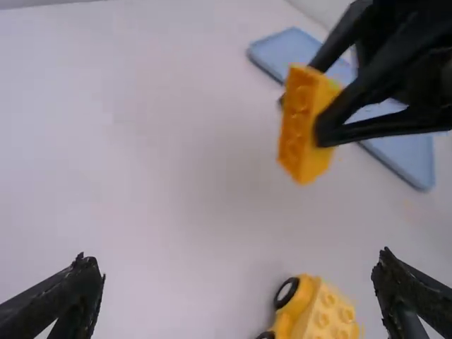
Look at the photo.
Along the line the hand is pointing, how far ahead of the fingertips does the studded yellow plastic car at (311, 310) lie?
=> 2.2 in
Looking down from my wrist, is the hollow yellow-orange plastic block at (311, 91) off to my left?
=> nope
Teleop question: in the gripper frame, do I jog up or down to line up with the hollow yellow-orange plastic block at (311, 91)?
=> up
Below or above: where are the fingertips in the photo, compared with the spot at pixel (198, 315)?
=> above
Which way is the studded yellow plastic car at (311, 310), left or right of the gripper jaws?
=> right
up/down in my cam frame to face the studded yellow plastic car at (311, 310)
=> down
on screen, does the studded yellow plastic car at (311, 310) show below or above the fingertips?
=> below
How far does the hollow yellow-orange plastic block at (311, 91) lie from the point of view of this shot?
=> 5.3 in
